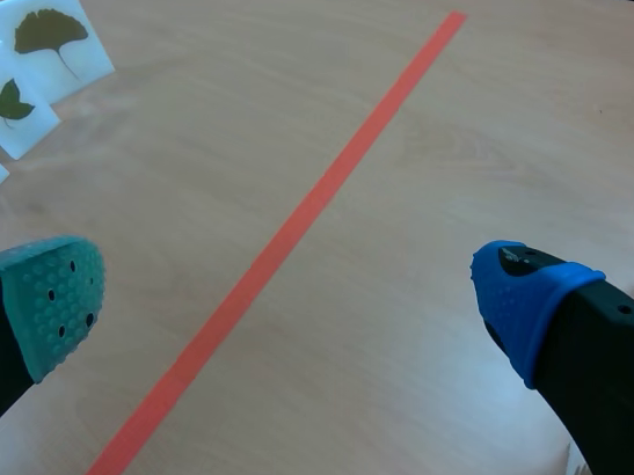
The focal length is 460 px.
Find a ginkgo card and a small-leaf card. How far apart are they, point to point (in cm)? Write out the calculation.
Ginkgo card: at (52, 29), depth: about 44.7 cm
Small-leaf card: at (7, 101), depth: about 42.9 cm
Difference across the image: about 8.4 cm
Depth difference = 44.7 - 42.9 = 1.8 cm
Straight-line distance = sqrt(difference across the image^2 + depth difference^2) = sqrt(8.4^2 + 1.8^2) = 8.6 cm
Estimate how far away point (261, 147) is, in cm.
43.0
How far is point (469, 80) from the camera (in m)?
0.46
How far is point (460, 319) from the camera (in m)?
0.32
